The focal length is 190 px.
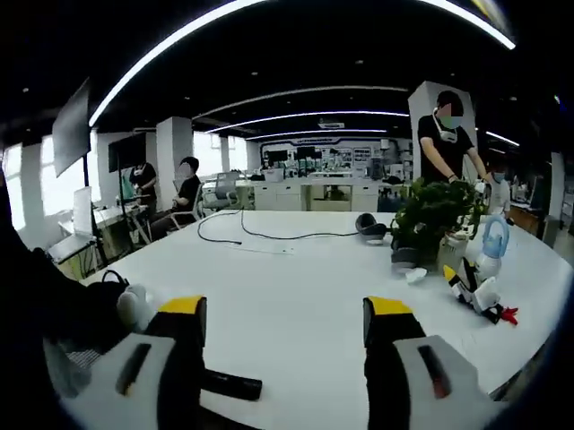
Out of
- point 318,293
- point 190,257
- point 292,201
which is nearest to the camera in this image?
point 318,293

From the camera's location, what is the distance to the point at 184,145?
3900 mm

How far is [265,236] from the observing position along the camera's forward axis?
860mm

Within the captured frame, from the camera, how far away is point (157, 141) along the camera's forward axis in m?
3.549

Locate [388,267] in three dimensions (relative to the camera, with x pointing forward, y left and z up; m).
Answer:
(0.524, -0.327, -0.166)

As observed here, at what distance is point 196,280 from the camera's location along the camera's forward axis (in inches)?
20.46

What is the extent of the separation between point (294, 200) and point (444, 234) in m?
2.406

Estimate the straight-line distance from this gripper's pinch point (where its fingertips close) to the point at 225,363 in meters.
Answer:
0.276

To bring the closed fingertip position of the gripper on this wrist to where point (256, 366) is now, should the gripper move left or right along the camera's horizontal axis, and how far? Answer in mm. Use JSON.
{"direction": "left", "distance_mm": 64}

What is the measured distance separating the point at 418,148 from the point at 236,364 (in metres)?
3.104

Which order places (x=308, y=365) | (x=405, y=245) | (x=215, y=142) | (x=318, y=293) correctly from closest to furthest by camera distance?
(x=308, y=365) < (x=318, y=293) < (x=405, y=245) < (x=215, y=142)

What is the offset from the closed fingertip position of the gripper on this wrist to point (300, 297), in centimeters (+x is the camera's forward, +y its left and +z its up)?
(31.6, -2.6, -15.2)

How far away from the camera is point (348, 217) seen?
106.1 cm

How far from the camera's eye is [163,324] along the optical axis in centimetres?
6.8

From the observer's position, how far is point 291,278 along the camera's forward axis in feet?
1.751

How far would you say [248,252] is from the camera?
71.5 centimetres

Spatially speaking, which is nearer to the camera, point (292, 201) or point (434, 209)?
point (434, 209)

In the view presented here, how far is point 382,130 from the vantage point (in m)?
4.349

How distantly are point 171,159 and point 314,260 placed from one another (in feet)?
14.007

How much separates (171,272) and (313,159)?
4755 mm

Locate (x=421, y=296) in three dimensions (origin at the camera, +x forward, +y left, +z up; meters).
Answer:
(0.365, -0.352, -0.210)

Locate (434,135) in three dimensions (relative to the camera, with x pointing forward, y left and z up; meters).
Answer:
(0.903, -1.007, 0.542)

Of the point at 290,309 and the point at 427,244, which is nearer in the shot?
the point at 290,309

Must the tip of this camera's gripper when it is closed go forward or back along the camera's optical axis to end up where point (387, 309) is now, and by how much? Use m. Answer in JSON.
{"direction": "back", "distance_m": 0.041}

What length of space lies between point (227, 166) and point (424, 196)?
5231mm

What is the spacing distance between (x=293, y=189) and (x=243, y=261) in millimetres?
2204

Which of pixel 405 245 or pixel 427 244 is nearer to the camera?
pixel 427 244
